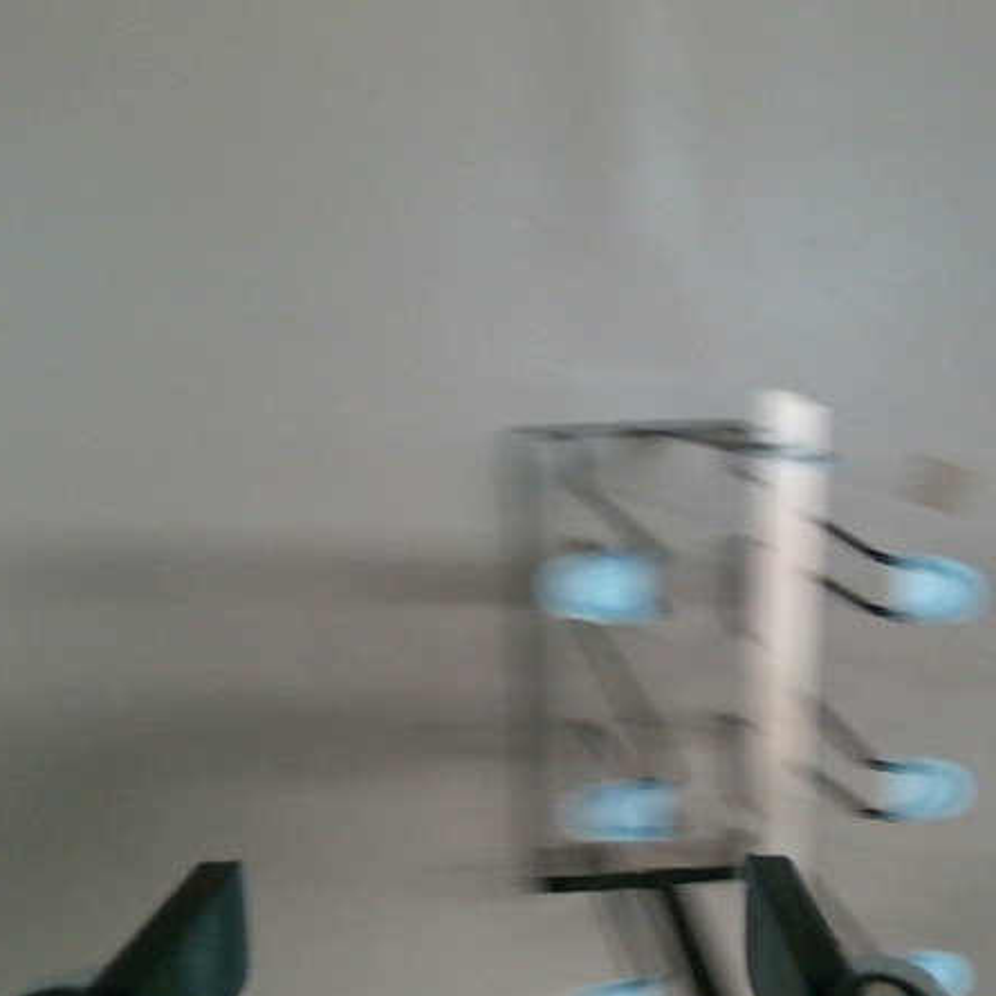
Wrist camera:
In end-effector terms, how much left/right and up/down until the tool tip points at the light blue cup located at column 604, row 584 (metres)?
The move is 0.025 meters to the right and 0.043 meters up.
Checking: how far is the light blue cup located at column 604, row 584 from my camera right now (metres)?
Its depth is about 0.261 meters.
